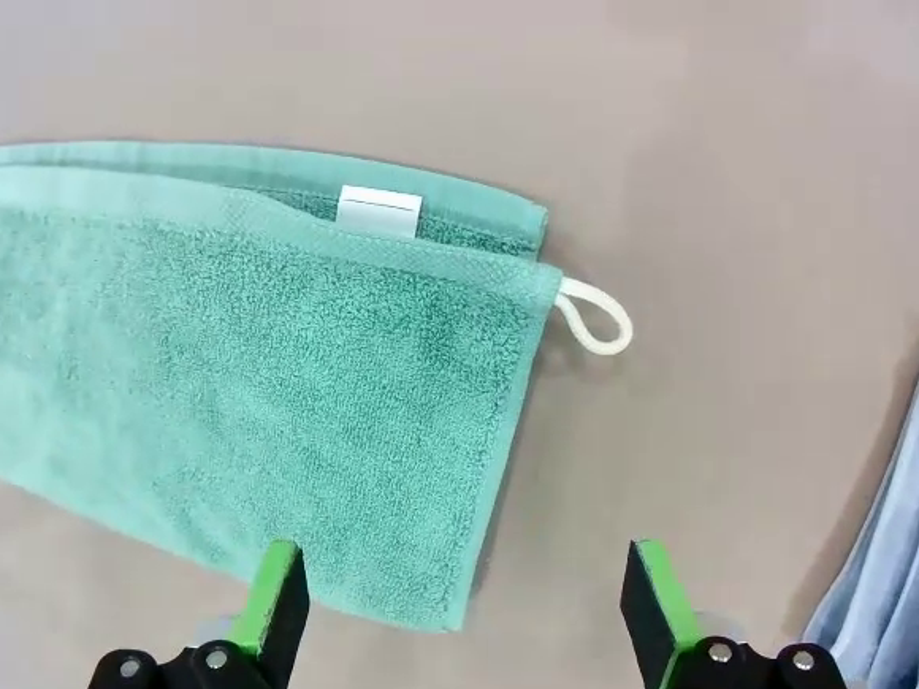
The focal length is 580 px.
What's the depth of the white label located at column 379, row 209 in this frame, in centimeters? 20.8 centimeters
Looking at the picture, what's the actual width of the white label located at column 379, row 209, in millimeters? 16 millimeters
